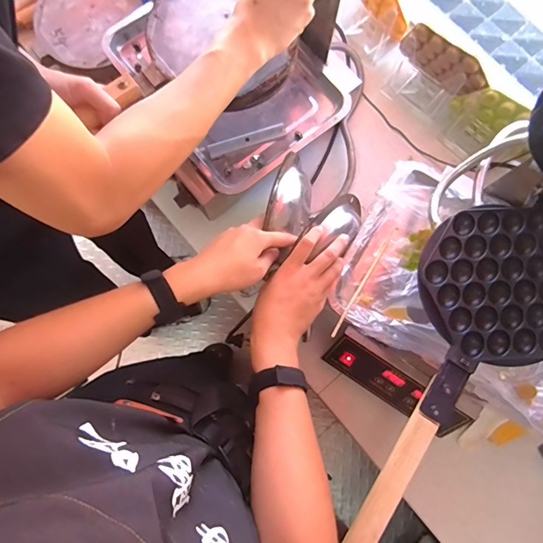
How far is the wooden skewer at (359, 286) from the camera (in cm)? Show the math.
Opposite edges: (387, 240), (330, 337)
Real span ≈ 15.9 cm
Span in pixels = √((387 − 330)² + (337 − 240)²) = 113 px
Focal length ≈ 390 px
Depth = focal length × real span / span in pixels = 390 × 15.9 / 113 = 54.9 cm
